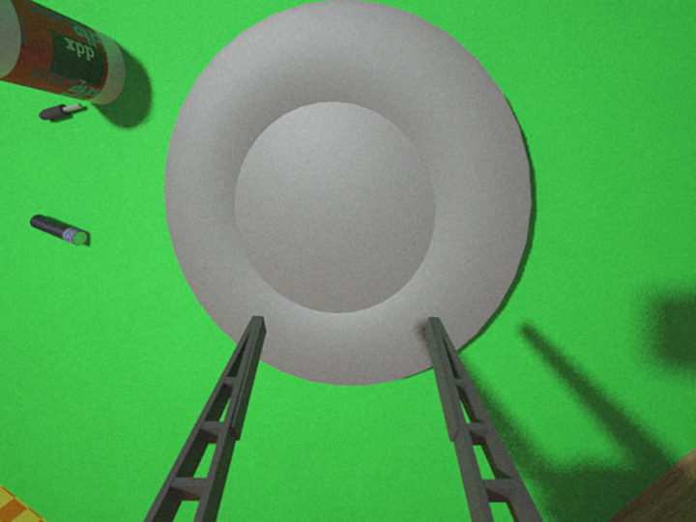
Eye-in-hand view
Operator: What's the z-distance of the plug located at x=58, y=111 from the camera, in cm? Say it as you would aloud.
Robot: Twenty-nine centimetres
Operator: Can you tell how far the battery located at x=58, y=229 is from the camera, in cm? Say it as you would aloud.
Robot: Thirty-one centimetres
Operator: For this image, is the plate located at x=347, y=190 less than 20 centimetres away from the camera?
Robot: No
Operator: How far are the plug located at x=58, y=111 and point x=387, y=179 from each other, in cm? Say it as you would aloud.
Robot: Twenty-eight centimetres
